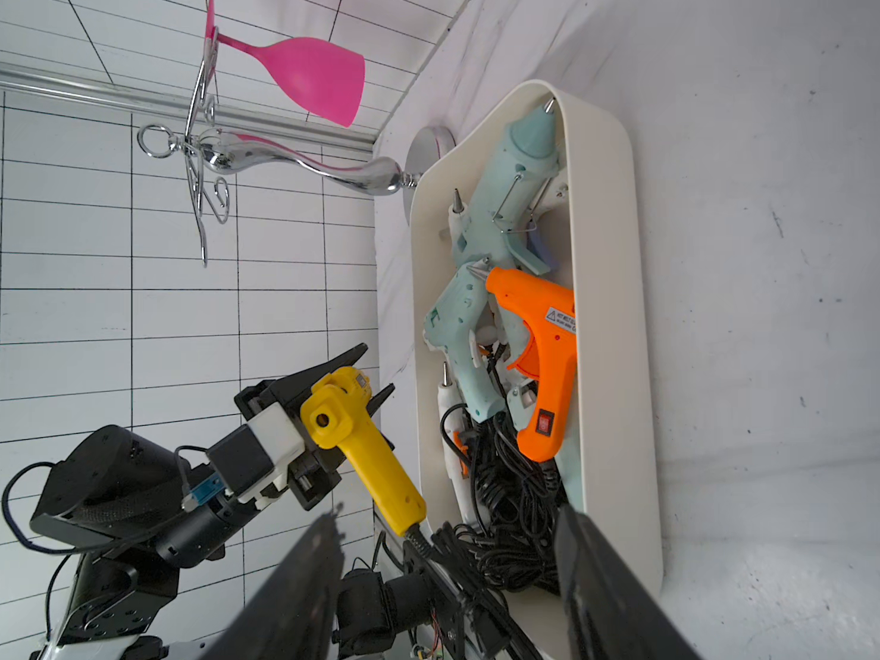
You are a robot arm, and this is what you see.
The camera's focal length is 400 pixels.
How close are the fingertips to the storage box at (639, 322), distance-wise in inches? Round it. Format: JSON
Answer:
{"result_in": 9}
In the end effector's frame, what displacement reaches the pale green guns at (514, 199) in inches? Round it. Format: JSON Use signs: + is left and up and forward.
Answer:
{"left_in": -2, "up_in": 1, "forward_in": 10}
